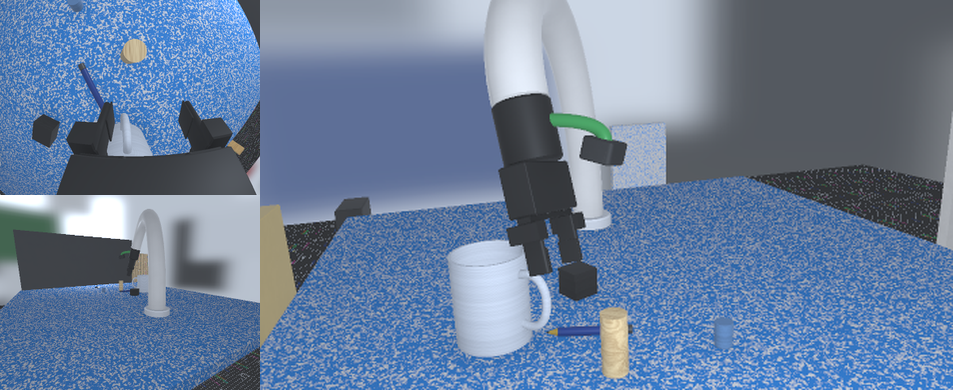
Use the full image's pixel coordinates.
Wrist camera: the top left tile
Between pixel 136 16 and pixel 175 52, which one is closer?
pixel 136 16

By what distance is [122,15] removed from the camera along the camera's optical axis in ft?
0.60

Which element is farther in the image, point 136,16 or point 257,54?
point 257,54

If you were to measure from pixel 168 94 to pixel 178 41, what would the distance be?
0.10m

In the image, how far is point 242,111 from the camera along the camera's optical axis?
27.1 centimetres

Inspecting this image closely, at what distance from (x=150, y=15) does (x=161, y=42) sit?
0.172 feet

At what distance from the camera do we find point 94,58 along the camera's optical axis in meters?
0.20

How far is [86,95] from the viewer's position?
208 millimetres

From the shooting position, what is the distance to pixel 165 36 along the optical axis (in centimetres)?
20.0

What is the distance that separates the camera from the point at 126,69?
8.13 inches

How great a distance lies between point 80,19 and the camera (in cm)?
17.6

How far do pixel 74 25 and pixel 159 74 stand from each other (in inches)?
6.75

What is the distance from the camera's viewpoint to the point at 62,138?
22.1 centimetres

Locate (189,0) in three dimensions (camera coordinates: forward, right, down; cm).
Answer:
(18.6, 11.9, -19.6)

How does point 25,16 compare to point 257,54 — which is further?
point 257,54

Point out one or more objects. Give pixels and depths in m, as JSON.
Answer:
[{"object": "block", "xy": [45, 130], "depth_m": 0.174}, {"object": "pen", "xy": [91, 85], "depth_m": 0.195}, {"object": "cylinder", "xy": [133, 51], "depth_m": 0.139}]

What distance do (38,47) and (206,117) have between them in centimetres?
37.3

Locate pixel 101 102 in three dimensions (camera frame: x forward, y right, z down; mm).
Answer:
(204, -46, 8)
